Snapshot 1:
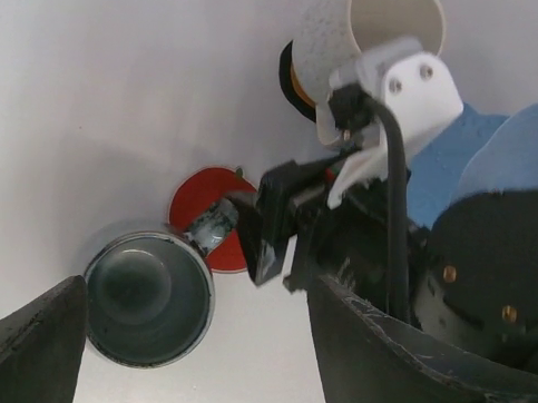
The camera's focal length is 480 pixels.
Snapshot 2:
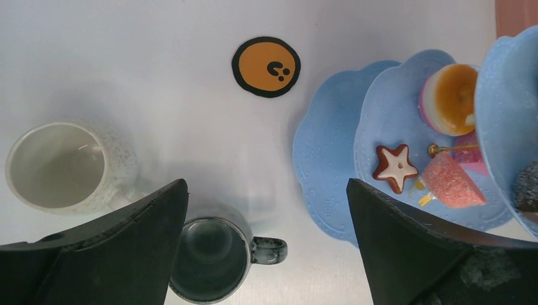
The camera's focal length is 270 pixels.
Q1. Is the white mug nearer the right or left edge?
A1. left

